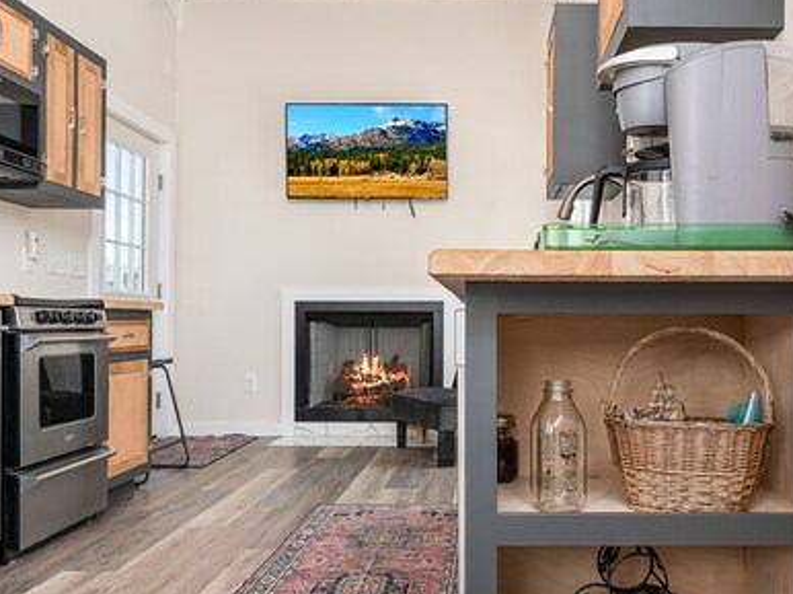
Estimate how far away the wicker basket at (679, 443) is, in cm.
149.0
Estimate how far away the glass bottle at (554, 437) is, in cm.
156.6
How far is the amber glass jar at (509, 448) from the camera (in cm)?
182.9
